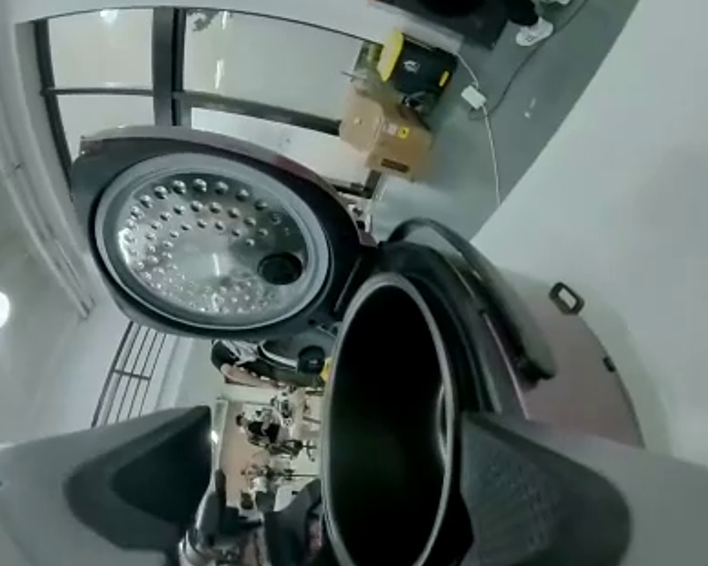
Operator: quick q: the spot at [557, 70] farther from cam than the spot at [391, 227]?
Robot: No
Operator: How far is the spot at [115, 90] from me, looking through this camera (m)?
Robot: 2.02 m
Operator: How far does the spot at [115, 333] lie from the point of view of this shot (m)?
Robot: 4.02 m
Operator: Depth estimate for the spot at [371, 167], please. [m]
Robot: 2.31 m
